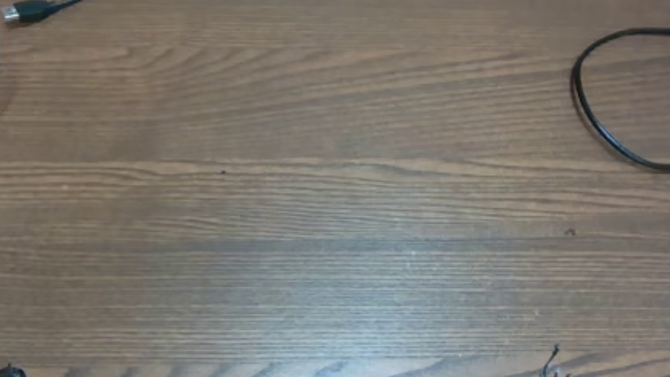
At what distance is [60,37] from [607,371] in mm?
522

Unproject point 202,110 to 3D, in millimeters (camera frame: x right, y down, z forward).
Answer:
(-114, -66, 442)

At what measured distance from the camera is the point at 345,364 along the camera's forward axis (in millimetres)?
352

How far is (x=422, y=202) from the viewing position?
42.4cm

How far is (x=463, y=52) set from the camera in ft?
1.680

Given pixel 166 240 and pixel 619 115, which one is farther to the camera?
pixel 619 115

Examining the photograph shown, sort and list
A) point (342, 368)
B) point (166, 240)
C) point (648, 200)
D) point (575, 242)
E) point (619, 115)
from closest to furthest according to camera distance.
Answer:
point (342, 368), point (166, 240), point (575, 242), point (648, 200), point (619, 115)

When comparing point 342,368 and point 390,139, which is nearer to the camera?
point 342,368

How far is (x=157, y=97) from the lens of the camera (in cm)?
44.3

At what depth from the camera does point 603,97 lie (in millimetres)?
504

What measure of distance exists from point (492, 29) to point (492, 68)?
5.1 cm

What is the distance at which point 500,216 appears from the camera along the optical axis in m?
0.427

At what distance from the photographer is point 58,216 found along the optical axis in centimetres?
37.7

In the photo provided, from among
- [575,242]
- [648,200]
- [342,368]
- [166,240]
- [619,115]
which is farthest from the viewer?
[619,115]

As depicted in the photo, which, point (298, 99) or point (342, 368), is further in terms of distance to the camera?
point (298, 99)

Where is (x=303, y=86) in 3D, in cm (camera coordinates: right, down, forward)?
(-2.9, -9.0, 46.9)

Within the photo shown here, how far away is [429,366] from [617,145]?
0.264 metres

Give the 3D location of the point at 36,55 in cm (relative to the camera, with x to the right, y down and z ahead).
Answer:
(-26.6, -11.9, 45.0)

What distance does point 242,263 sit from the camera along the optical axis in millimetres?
379

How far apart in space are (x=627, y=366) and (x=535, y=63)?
0.280 m

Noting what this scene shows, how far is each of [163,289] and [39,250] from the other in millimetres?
97

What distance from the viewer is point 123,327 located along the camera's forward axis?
1.128ft

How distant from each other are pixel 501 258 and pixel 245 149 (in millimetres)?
219
